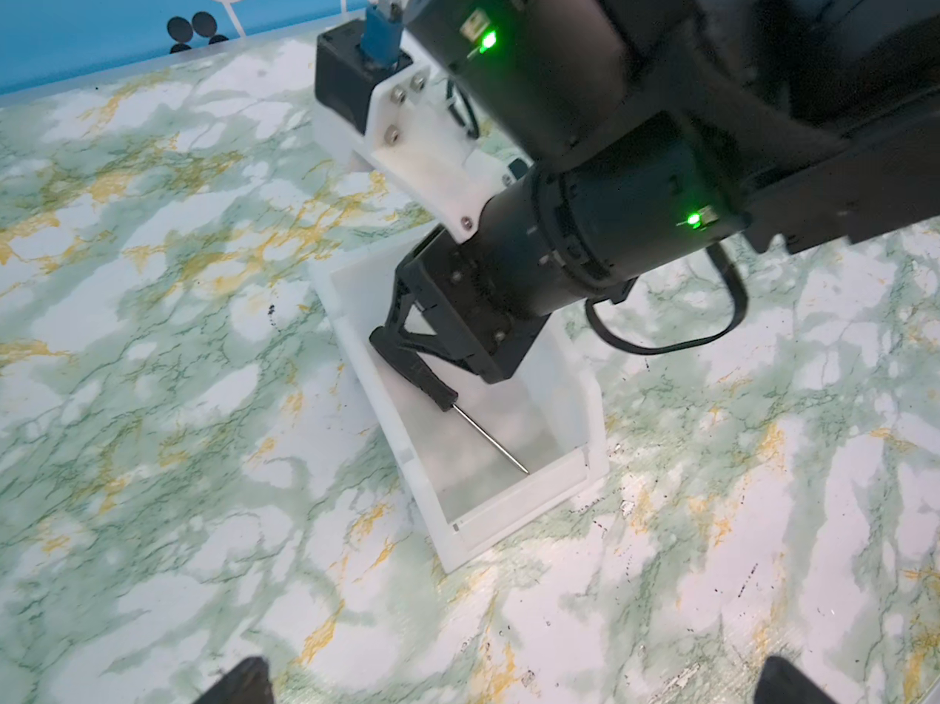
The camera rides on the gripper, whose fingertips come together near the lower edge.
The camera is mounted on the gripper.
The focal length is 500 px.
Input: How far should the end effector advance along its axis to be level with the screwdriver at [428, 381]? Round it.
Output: 25 cm
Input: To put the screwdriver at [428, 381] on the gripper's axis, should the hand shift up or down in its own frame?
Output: Down
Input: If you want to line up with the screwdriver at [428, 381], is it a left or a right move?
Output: Left
